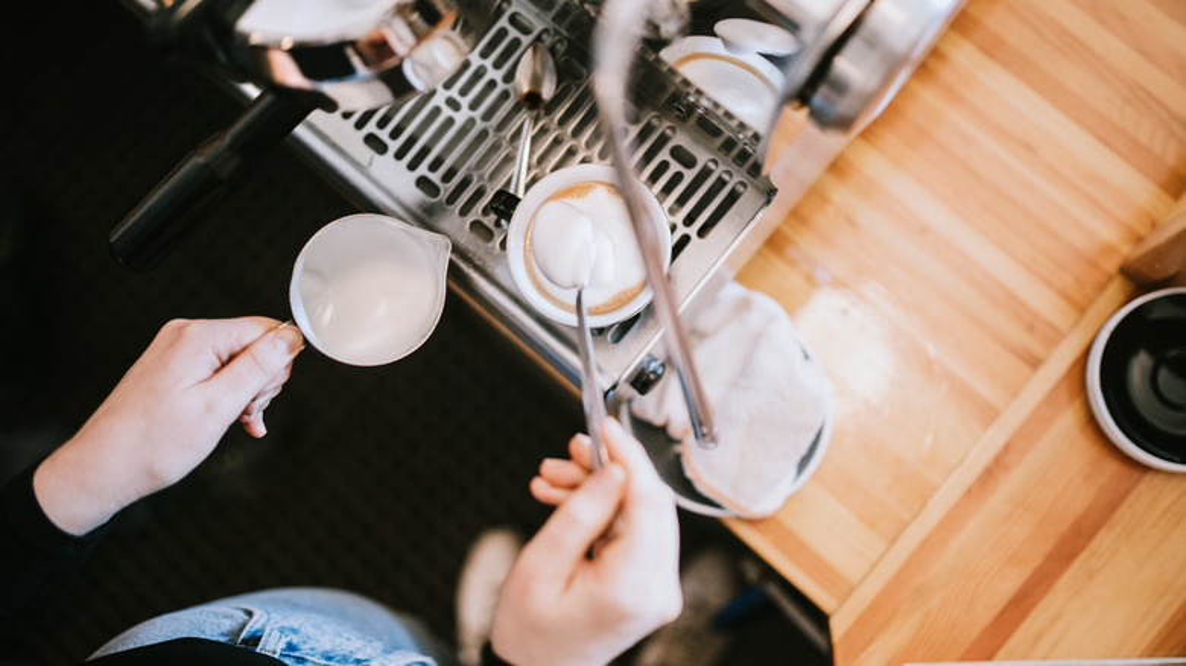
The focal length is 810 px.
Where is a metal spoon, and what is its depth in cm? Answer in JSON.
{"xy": [534, 102], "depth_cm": 49.3}
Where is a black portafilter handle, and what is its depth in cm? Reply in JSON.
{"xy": [206, 180], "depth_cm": 39.9}
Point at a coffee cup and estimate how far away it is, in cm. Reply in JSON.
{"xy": [612, 233], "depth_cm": 44.3}
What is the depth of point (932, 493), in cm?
62.7
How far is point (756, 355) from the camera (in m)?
0.60
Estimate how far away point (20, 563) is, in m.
0.56
